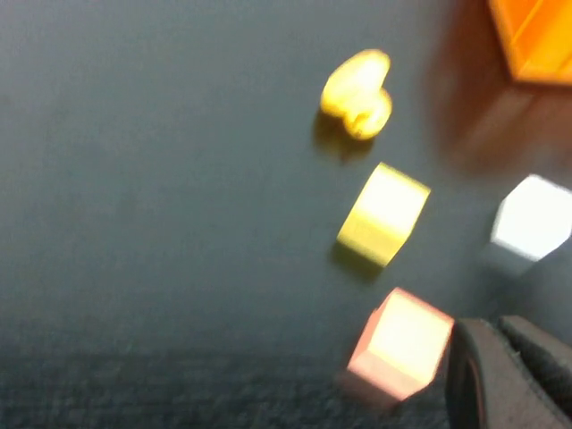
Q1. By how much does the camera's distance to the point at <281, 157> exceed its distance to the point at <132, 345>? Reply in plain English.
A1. The point at <281, 157> sits deeper in the scene than the point at <132, 345>, by 3 inches.

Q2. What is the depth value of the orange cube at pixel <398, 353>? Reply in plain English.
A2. In this image, the depth of the orange cube at pixel <398, 353> is roughly 11 inches.

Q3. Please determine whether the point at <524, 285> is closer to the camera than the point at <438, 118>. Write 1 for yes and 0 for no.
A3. 1

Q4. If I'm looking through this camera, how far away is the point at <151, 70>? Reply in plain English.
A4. In camera coordinates, the point at <151, 70> has a depth of 15 inches.

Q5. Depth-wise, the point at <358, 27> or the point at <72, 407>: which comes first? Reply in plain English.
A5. Of the point at <358, 27> and the point at <72, 407>, the shallower in depth is the point at <72, 407>.

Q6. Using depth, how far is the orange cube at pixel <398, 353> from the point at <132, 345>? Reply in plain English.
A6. The distance separating the orange cube at pixel <398, 353> and the point at <132, 345> is roughly 6 inches.

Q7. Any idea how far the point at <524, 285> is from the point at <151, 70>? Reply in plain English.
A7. The segment joining the point at <524, 285> and the point at <151, 70> has a length of 12 inches.

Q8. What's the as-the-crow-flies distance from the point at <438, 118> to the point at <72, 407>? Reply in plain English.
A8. As the crow flies, the point at <438, 118> to the point at <72, 407> is 12 inches.

